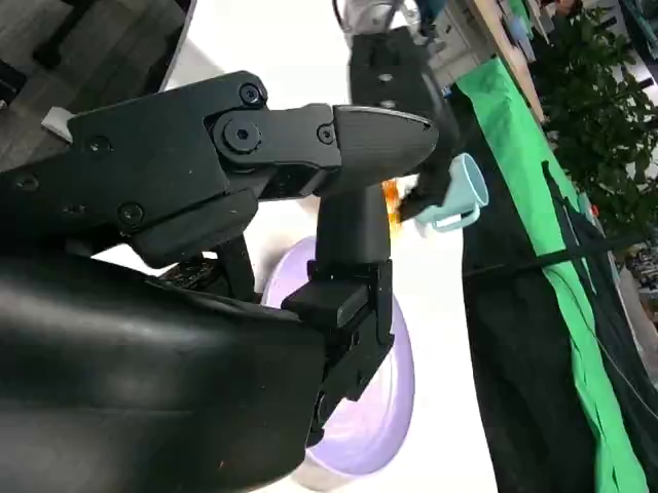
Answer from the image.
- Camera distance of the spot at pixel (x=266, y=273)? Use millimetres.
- about 300mm
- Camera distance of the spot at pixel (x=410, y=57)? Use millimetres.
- about 253mm
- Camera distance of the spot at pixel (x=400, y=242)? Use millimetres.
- about 470mm
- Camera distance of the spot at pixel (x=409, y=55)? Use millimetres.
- about 253mm
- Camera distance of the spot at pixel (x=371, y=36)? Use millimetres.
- about 257mm
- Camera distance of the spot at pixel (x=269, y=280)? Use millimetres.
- about 273mm
